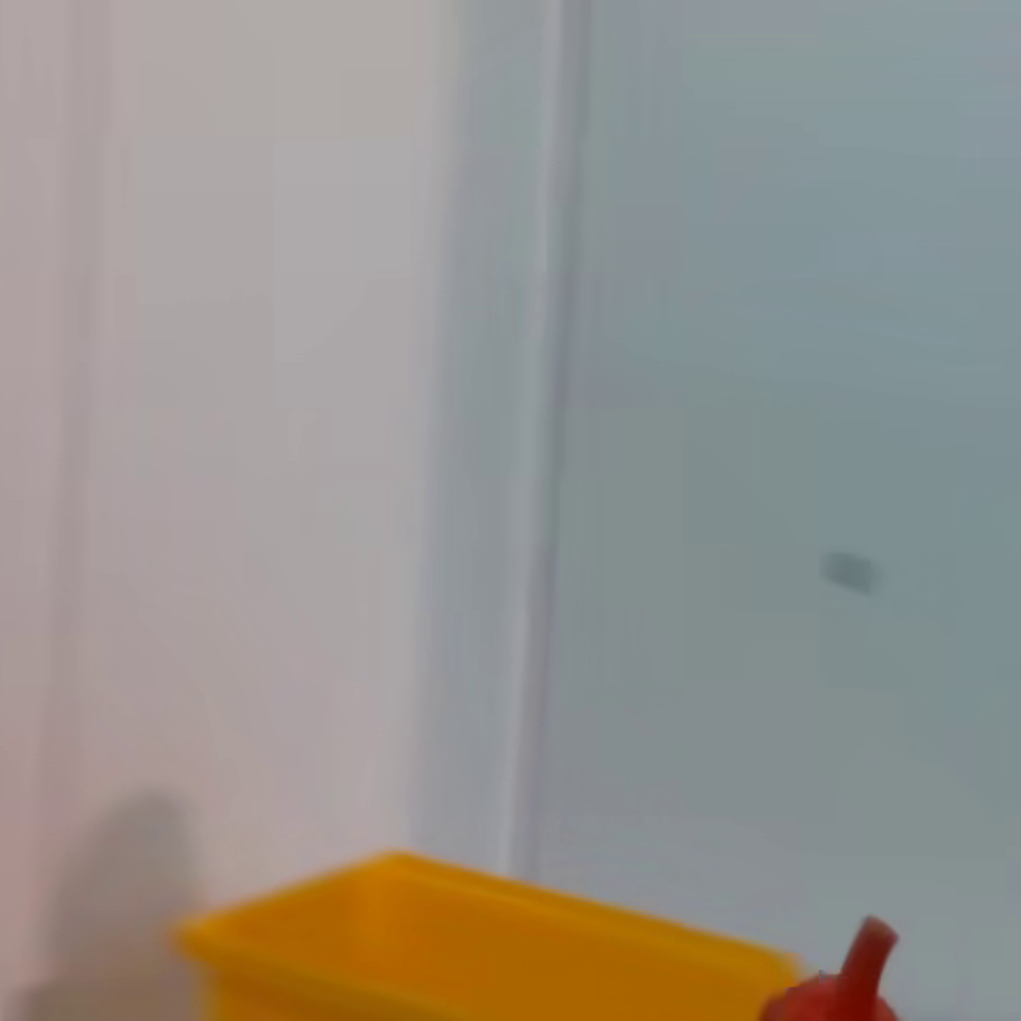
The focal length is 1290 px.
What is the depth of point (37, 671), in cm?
48.2
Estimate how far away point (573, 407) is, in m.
0.812
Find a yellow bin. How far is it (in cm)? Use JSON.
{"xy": [403, 936], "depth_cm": 53.8}
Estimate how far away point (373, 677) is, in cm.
68.9
